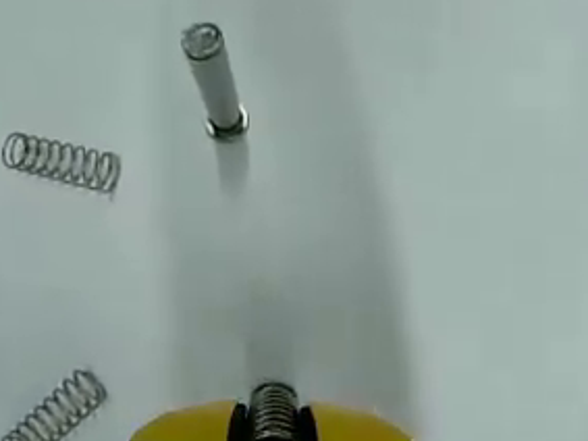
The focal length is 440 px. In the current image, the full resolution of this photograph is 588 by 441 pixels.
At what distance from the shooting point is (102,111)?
0.17 meters

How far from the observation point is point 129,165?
163 millimetres

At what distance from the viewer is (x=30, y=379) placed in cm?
14.4

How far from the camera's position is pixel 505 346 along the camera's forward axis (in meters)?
0.15

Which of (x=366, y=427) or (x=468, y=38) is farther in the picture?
(x=468, y=38)

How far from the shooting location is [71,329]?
149 millimetres

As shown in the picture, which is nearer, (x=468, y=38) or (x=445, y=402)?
(x=445, y=402)

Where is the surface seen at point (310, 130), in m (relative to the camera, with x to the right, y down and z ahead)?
(0.007, -0.035, 0.167)

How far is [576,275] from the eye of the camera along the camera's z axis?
0.16 meters

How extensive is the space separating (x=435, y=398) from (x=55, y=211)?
0.538 ft

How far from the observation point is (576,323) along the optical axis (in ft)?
0.51

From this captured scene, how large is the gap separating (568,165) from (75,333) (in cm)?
21.7

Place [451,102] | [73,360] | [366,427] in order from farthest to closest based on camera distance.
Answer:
[451,102]
[73,360]
[366,427]

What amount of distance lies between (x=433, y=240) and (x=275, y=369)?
7.5 centimetres

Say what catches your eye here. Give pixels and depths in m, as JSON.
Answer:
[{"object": "table", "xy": [518, 123], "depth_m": 0.171}]

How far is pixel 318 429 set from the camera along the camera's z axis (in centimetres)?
9.6

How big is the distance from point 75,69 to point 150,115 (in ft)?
0.15

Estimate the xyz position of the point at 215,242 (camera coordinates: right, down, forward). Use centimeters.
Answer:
(-2.8, 0.8, 15.8)
